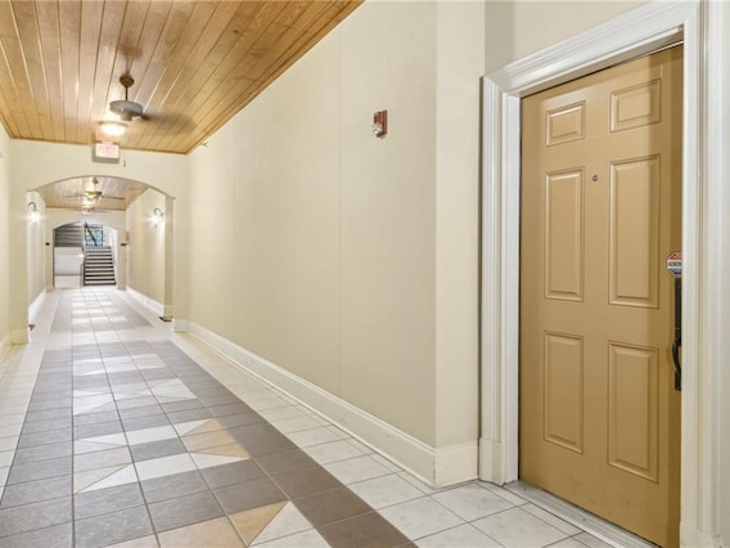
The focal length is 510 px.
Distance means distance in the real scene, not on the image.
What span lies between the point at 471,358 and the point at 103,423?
282 cm

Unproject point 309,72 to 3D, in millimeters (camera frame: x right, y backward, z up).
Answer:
(-455, -4220, 1644)

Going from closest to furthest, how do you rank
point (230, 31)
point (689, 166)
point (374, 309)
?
1. point (689, 166)
2. point (374, 309)
3. point (230, 31)

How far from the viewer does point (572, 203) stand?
2.50 meters

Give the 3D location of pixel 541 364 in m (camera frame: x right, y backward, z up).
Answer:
(0.93, -2.69, -0.48)

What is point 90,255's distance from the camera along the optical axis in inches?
954

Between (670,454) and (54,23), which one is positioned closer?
(670,454)

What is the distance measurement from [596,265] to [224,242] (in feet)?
17.0

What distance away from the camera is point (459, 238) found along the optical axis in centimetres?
282

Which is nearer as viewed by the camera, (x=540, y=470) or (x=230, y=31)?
(x=540, y=470)

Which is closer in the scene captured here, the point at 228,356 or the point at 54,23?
the point at 54,23

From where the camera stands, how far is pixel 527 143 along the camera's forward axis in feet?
9.00

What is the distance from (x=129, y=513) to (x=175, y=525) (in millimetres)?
282

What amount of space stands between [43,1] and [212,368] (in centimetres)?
374

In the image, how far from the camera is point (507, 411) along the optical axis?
278cm

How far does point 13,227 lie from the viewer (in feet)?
23.8

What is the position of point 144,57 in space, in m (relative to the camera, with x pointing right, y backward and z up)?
(-1.88, -4.47, 1.85)

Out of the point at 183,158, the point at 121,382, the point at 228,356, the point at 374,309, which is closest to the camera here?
the point at 374,309

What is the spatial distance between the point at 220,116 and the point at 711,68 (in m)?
5.58

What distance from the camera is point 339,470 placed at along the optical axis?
2991mm

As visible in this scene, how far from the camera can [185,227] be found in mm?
8531

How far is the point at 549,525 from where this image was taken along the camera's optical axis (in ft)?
7.73

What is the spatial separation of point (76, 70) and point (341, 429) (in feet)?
13.2
